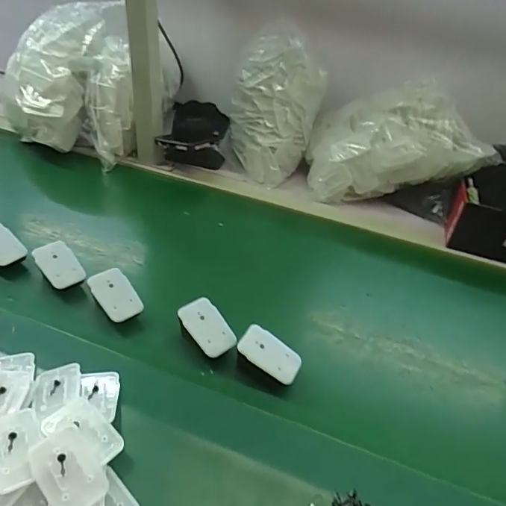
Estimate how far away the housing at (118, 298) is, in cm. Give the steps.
Edge pixels: (100, 272), (130, 318)
True size: about 6.7 cm
Size in the image = sqrt((130 - 100)^2 + (318 - 272)^2) = 55 px
Focal length: about 420 px
Distance = focal length * true size / size in the image = 420 * 6.7 / 55 = 51.2 cm
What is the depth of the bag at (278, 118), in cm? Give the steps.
Edge pixels: (296, 32), (250, 177)
True size: about 28.0 cm
Size in the image = sqrt((296 - 250)^2 + (177 - 32)^2) = 152 px
Distance = focal length * true size / size in the image = 420 * 28.0 / 152 = 77.4 cm
